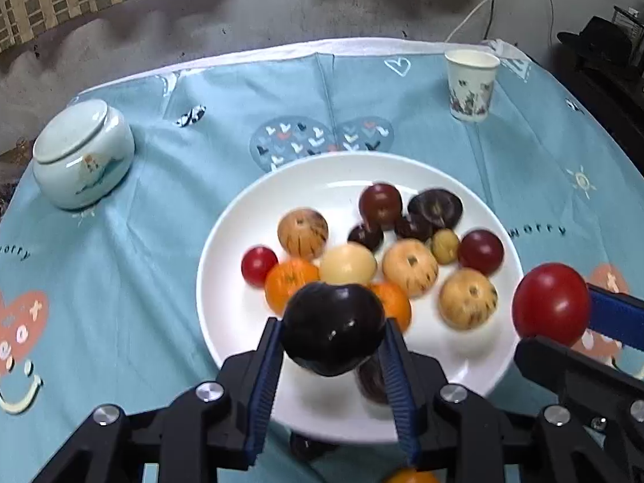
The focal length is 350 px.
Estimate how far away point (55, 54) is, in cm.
74.3
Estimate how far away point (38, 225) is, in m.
0.317
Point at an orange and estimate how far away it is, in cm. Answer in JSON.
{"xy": [290, 274], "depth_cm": 24.3}
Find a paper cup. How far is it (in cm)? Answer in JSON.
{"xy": [471, 68], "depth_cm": 36.2}
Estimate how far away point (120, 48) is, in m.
0.819
